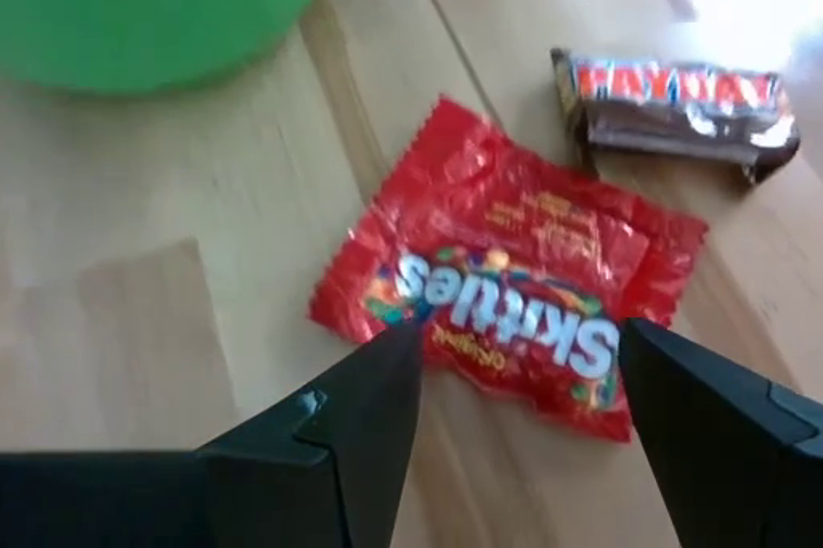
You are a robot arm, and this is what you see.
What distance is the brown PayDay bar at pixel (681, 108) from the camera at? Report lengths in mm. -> Somewhere near 138 millimeters.
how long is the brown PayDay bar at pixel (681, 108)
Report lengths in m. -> 0.063 meters end to end.
